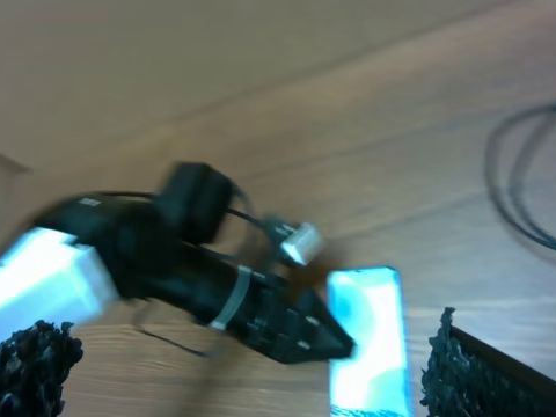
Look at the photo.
<question>Give me the depth of point 500,298.</question>
<answer>36.8 cm</answer>
<question>Give me the depth of point 92,225.</question>
<answer>24.6 cm</answer>
<question>Give me the depth of point 31,196.</question>
<answer>82.4 cm</answer>
<question>Give me the depth of point 345,60.</question>
<answer>57.6 cm</answer>
<question>Give me the depth of point 246,290.</question>
<answer>31.5 cm</answer>
<question>Give me the depth of point 268,109.</question>
<answer>60.7 cm</answer>
<question>If you measured straight from point 500,298 to point 31,196 with a ruler, what would you get?</question>
<answer>90.8 cm</answer>
<question>how far away is point 97,263 from the camera in this shot</question>
<answer>23.8 cm</answer>
